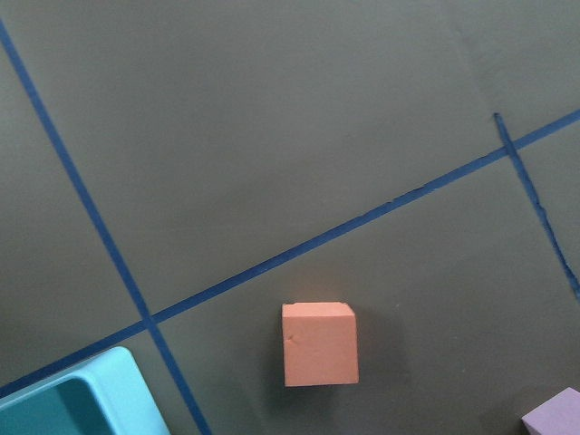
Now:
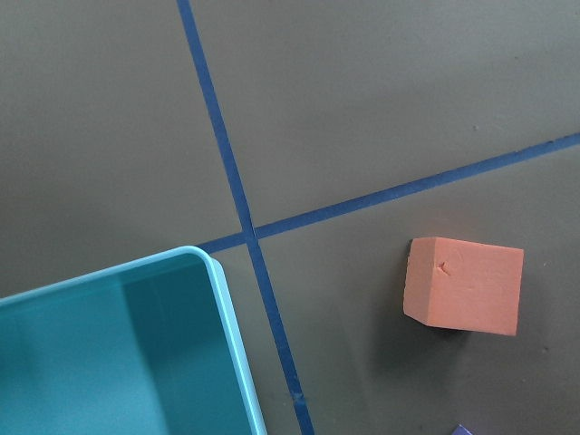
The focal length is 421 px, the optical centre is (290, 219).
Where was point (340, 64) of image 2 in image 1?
[201, 166]
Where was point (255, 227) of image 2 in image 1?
[152, 314]
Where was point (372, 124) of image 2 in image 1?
[236, 213]
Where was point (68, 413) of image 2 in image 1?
out of view
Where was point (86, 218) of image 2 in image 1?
[14, 331]
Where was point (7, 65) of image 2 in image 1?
out of view
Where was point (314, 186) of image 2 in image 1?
[197, 273]
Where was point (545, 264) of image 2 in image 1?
[397, 304]
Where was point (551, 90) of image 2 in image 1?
[385, 157]
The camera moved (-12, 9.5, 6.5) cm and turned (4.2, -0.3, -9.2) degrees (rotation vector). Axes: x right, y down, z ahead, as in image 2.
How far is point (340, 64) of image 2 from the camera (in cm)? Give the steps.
In image 1: (201, 166)
Lens distortion: small
Without the rotation = (201, 166) rotated by (-4.2, 0.3, 9.2) degrees = (211, 184)
Disparity in x = 211 - 340 = -129 px
Pixels from centre = 211 - 290 = -79 px
Depth = (focal length * move right - pixels from centre * move ahead) / disparity = (421 * (-12) - (-79) * 6.5) / (-129) = (-5052 - (-513.5)) / (-129) = -4538.5 / (-129) = 35.2 cm
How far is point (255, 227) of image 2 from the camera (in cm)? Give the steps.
In image 1: (152, 314)
Lens distortion: small
Without the rotation = (152, 314) rotated by (-4.2, 0.3, 9.2) degrees = (136, 323)
Disparity in x = 136 - 255 = -119 px
Pixels from centre = 136 - 290 = -154 px
Depth = (focal length * move right - pixels from centre * move ahead) / disparity = (421 * (-12) - (-154) * 6.5) / (-119) = (-5052 - (-1001)) / (-119) = -4051 / (-119) = 34.0 cm
